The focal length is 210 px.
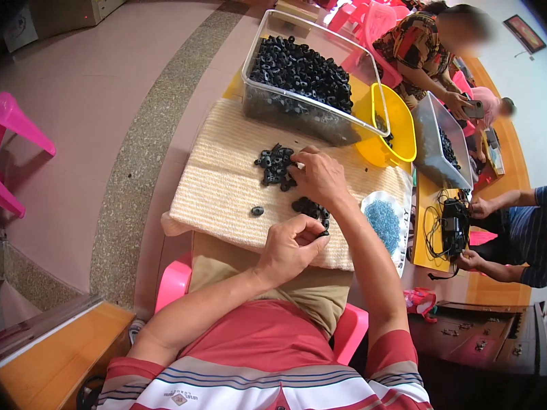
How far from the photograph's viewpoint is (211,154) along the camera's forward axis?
38.8cm

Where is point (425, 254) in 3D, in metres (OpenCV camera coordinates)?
(0.519, 0.167, 0.567)

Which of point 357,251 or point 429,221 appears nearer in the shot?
point 357,251

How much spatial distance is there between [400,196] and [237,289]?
1.688ft

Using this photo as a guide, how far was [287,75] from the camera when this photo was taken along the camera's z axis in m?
0.435

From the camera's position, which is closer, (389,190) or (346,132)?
(346,132)

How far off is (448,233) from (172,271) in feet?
2.976

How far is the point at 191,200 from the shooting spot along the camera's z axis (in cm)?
36.3

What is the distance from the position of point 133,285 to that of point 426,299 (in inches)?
62.55

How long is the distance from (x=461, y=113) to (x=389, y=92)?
18.50 inches

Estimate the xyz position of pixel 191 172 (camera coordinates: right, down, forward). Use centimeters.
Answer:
(-15.4, -6.2, 37.2)

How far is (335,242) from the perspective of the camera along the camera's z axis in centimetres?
43.8

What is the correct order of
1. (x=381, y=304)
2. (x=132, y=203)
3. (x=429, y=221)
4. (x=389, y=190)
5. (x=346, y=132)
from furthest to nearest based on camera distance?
1. (x=132, y=203)
2. (x=429, y=221)
3. (x=389, y=190)
4. (x=346, y=132)
5. (x=381, y=304)

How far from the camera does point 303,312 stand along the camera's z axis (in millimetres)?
438

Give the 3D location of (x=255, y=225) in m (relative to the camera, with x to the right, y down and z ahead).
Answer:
(-0.034, 0.038, 0.393)

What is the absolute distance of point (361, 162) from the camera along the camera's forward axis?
1.641 feet

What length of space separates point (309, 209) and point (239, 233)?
0.150m

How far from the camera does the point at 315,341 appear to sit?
0.970ft

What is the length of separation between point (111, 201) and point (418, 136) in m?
1.231

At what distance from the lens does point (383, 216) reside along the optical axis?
45.5cm

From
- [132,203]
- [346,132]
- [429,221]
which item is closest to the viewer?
[346,132]

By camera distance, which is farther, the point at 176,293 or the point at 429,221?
the point at 429,221

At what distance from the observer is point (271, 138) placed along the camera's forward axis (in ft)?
1.406
